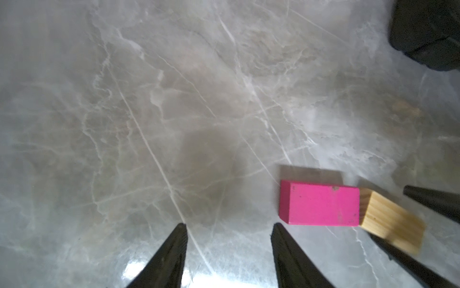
From where the picture was taken, the magenta block @ (312, 204) is about 12 centimetres away.
The length of the magenta block @ (312, 204) is about 6 centimetres.
